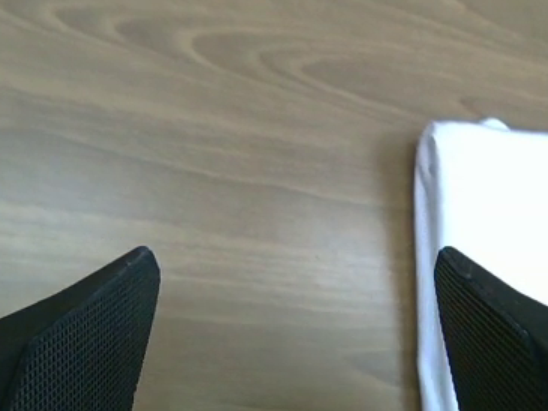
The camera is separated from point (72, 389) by 0.10 meters.
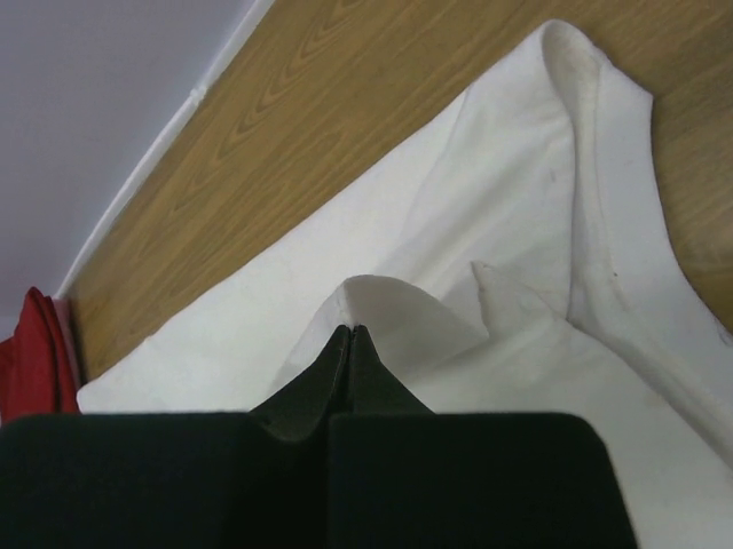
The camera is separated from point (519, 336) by 0.20 meters.
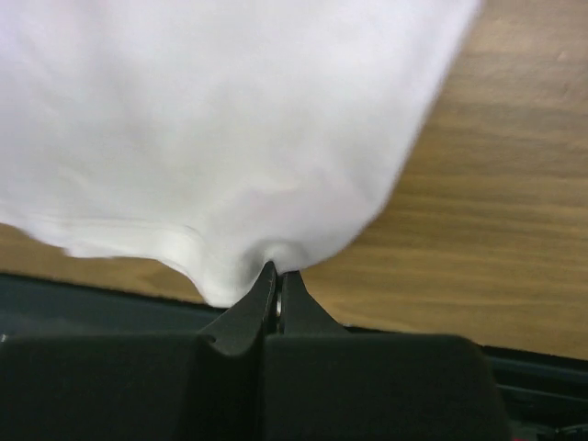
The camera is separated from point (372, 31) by 0.09 meters.
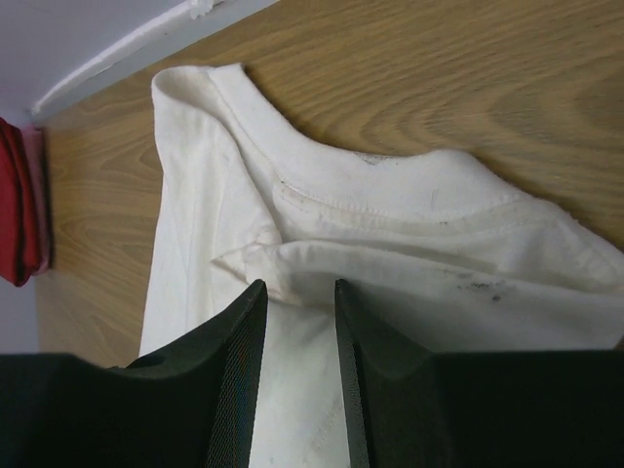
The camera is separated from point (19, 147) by 0.50 meters.
